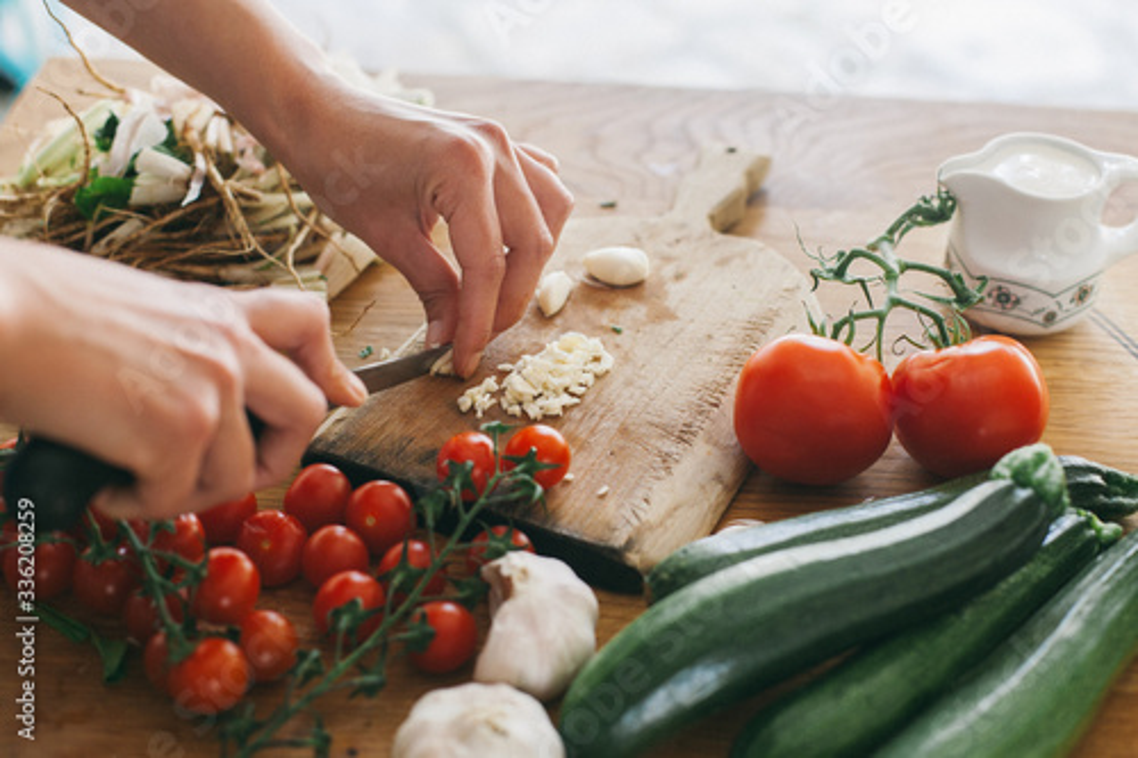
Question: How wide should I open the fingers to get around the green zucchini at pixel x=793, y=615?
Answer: The green zucchini at pixel x=793, y=615: about 4.0 centimeters.

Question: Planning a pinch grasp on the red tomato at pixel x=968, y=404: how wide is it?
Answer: Around 6.3 centimeters across.

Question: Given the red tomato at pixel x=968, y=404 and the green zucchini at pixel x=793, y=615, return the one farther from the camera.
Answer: The red tomato is the more distant one.

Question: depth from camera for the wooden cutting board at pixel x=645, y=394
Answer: The wooden cutting board at pixel x=645, y=394 sits about 71.9 centimeters away.

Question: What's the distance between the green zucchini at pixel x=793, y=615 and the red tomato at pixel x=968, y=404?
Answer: Roughly 14.7 centimeters.

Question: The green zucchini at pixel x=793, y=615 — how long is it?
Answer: close to 19.0 centimeters

